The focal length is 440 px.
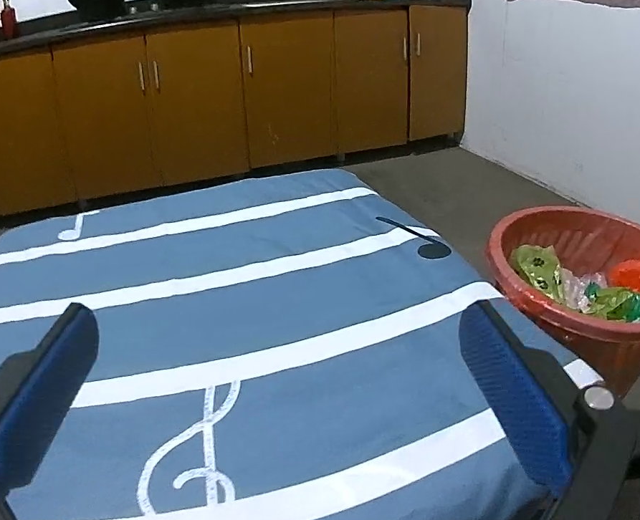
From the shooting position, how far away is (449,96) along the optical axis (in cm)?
208.8

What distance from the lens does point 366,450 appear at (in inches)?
10.86

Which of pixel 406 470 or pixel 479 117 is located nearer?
pixel 406 470

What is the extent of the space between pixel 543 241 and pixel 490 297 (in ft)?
0.786

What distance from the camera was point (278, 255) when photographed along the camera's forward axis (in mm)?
488

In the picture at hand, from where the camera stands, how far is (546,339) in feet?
1.156

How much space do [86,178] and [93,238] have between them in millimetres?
1321

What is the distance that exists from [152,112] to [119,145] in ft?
0.638

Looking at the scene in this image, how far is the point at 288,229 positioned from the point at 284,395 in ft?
0.849

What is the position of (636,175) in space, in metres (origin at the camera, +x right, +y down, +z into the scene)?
(1.204, -0.258, 1.329)

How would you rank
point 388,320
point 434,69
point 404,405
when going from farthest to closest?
point 434,69
point 388,320
point 404,405

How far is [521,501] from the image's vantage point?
0.241 metres

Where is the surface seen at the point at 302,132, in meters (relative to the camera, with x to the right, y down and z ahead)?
(-0.073, -0.562, 1.896)

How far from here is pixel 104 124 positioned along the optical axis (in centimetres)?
154.2

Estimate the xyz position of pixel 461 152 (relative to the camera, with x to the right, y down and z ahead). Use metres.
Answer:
(0.760, -0.544, 2.201)

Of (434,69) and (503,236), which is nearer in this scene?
(503,236)

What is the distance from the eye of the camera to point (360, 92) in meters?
1.896

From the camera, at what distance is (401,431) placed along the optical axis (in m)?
0.288

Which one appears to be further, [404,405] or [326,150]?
[326,150]

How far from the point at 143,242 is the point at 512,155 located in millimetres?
1897

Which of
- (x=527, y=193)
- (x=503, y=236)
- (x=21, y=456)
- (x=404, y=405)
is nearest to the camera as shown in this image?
(x=21, y=456)

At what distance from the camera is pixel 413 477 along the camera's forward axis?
9.97 inches

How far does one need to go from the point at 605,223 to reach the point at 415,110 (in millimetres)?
1665
